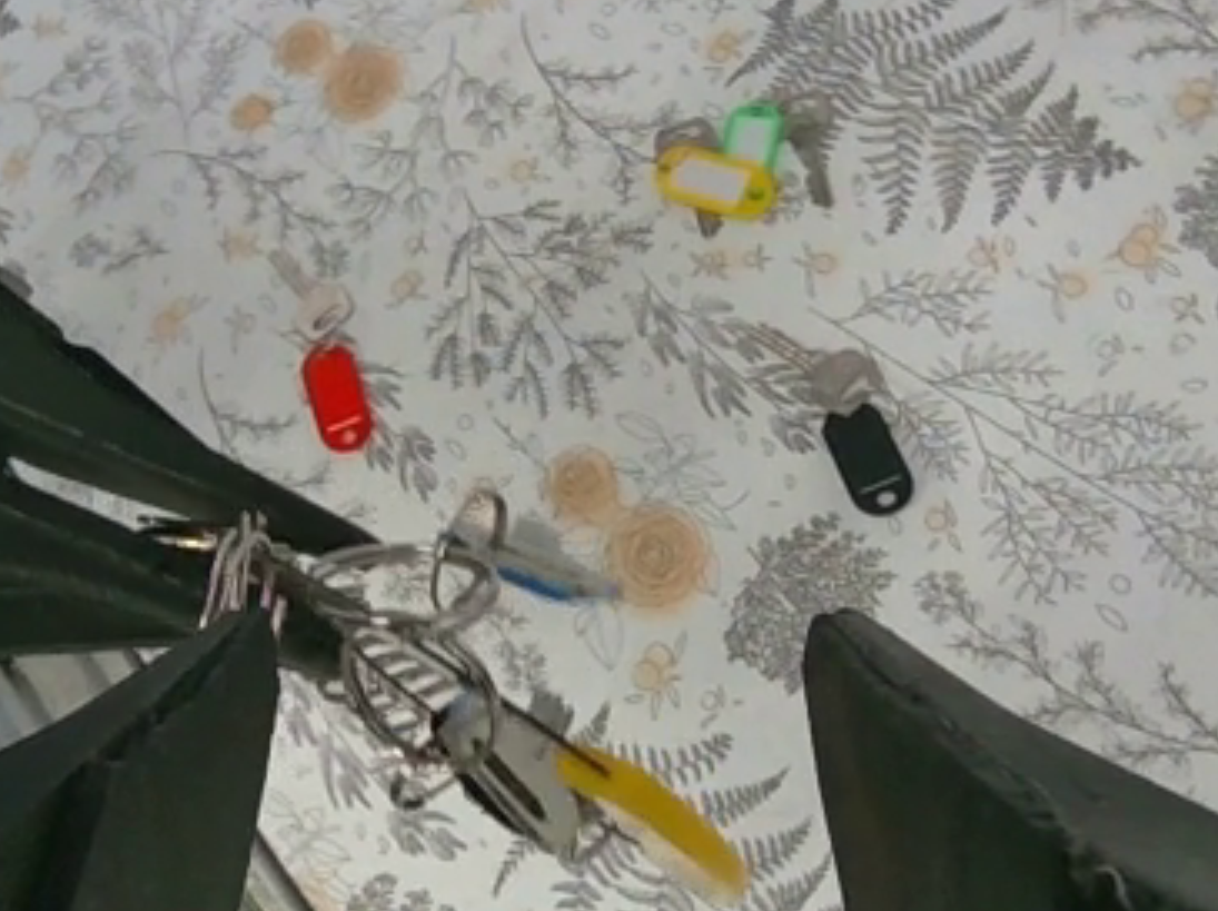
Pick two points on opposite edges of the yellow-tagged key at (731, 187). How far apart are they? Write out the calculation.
Real size ≈ 4.6 cm
Endpoints: (660, 166), (772, 199)
Size in the image = √((772 − 660)² + (199 − 166)²) = 117 px
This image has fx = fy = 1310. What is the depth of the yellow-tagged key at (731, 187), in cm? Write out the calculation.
Distance from the camera = focal length × real size / size in the image = 1310 × 4.6 / 117 = 51.5 cm
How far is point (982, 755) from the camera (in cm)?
9.7
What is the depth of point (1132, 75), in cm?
47.3
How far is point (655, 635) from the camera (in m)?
0.468
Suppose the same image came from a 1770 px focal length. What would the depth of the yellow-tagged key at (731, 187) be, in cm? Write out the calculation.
Distance from the camera = focal length × real size / size in the image = 1770 × 4.6 / 117 = 69.6 cm
